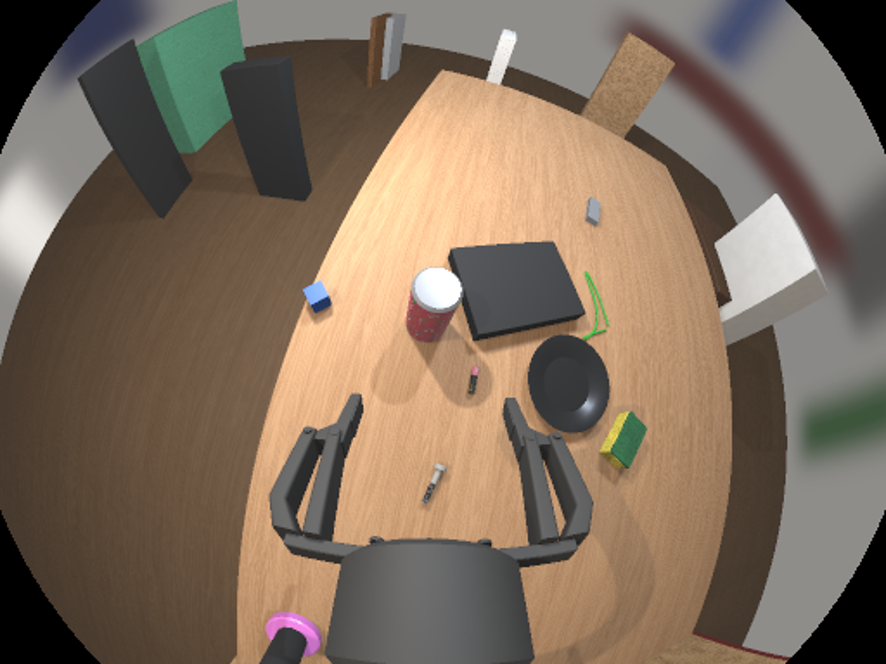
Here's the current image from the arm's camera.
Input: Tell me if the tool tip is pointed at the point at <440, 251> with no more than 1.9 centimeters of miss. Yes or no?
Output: no
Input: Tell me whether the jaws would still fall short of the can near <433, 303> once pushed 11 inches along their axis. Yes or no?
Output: no
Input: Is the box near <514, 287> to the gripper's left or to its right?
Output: right
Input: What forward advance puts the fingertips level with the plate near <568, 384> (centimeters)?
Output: ~25.4 centimeters
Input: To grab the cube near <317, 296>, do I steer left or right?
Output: left
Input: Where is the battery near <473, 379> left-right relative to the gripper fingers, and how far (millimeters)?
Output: right by 56 millimeters
